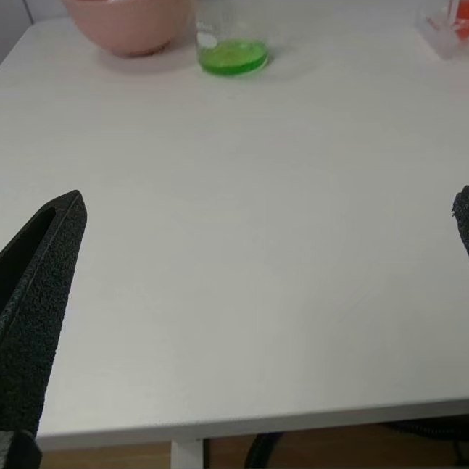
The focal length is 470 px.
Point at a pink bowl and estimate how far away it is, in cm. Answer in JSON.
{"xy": [133, 27], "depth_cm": 49.0}
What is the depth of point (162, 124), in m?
0.425
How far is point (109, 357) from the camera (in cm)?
25.7
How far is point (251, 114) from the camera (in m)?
0.420
